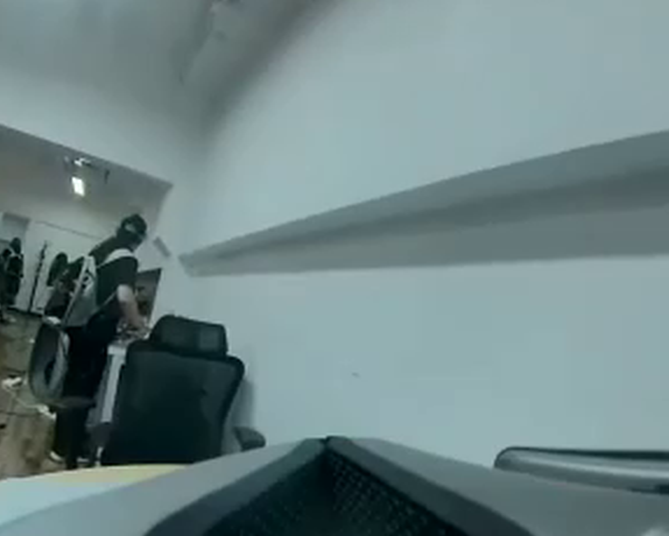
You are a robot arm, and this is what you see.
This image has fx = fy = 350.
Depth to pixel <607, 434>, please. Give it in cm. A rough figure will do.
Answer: 51 cm
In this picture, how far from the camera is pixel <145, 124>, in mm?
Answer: 2696 mm
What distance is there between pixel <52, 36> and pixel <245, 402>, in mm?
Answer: 3330 mm
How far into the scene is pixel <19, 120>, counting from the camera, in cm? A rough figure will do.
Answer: 205 cm
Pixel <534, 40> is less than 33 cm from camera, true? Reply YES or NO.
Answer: NO
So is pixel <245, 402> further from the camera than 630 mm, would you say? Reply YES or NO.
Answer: YES
